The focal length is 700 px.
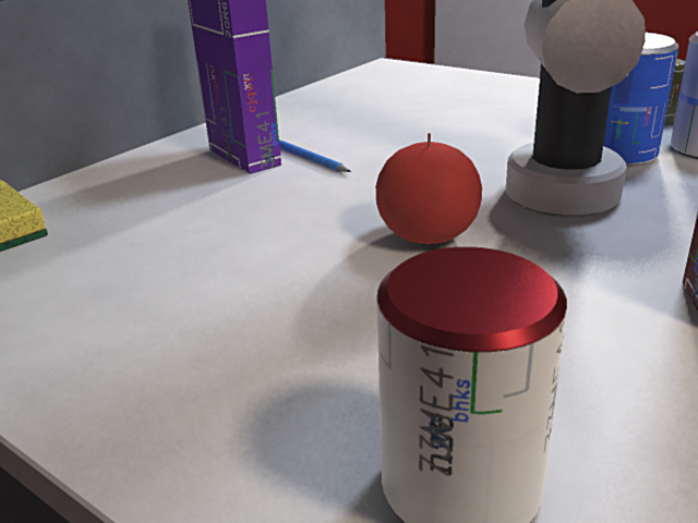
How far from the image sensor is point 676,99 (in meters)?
0.745

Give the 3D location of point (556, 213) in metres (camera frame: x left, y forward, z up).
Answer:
(-0.169, 0.568, 0.040)

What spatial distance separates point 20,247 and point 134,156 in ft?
0.684

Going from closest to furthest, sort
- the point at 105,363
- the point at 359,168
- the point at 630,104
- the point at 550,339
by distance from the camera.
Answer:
the point at 550,339 < the point at 105,363 < the point at 630,104 < the point at 359,168

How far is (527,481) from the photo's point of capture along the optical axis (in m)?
0.285

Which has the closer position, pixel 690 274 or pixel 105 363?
pixel 105 363

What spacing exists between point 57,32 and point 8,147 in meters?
0.119

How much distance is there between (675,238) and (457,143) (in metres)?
0.267

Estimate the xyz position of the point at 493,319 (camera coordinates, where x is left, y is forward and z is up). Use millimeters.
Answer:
(-52, 253, -21)

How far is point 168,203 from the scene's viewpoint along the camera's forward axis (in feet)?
2.070

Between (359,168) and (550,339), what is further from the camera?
(359,168)

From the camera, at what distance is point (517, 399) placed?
0.258 m

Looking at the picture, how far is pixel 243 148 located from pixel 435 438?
0.464 metres

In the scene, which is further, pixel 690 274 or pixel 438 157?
pixel 438 157

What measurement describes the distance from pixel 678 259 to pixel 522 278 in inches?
11.10

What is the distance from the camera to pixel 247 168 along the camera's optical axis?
683mm

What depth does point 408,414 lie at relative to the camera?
27.3cm

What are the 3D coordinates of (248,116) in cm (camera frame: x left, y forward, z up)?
(9.5, 65.7, 13.7)

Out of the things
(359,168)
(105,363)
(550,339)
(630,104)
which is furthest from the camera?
(359,168)

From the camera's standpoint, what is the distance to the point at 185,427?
371mm

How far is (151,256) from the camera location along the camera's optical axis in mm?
542

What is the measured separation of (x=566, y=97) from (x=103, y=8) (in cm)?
45.5

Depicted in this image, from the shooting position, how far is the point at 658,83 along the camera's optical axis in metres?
0.620
